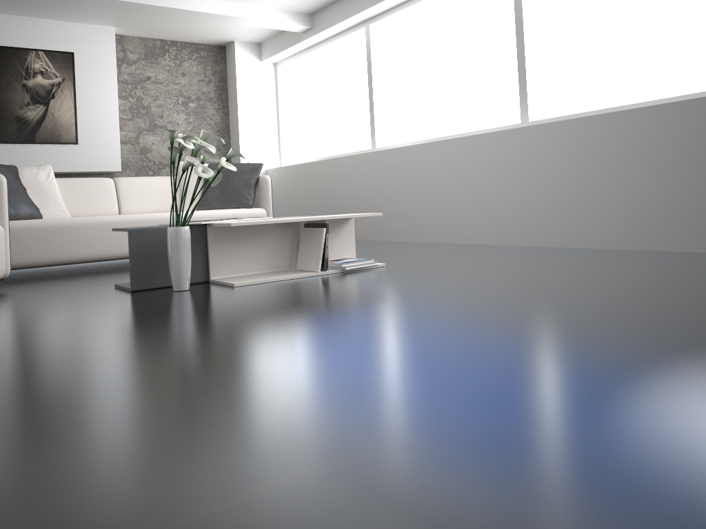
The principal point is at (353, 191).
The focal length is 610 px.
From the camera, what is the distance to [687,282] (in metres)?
2.41

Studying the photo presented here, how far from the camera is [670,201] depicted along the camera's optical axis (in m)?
3.55

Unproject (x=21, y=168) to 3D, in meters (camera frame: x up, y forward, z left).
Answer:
(0.18, 4.63, 2.53)

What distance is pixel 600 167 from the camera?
3914 millimetres

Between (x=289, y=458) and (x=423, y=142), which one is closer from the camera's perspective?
(x=289, y=458)

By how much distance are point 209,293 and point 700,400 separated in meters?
2.14

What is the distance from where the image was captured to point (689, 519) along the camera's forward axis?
70 centimetres

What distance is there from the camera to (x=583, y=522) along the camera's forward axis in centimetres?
71

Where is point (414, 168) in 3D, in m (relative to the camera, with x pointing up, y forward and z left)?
(0.21, 5.43, -0.55)

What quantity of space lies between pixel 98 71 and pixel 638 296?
244 inches

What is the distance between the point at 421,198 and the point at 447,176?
1.24 feet

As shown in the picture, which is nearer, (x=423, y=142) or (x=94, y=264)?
(x=94, y=264)

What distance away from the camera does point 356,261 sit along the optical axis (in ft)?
11.3

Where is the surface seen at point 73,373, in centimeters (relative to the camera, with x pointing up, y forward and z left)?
(-45, 150, 69)

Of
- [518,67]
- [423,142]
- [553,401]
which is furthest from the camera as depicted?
[423,142]

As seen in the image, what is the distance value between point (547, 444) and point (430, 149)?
4.39 meters

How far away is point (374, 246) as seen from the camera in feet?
17.1

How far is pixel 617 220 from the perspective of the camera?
12.6ft

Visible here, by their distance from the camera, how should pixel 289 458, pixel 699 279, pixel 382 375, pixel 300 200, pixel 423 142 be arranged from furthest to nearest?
pixel 300 200 > pixel 423 142 > pixel 699 279 > pixel 382 375 > pixel 289 458

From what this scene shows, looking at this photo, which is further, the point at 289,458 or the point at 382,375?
the point at 382,375

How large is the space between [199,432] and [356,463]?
1.04ft

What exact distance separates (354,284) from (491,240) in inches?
83.7

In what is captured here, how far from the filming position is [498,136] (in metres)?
4.61
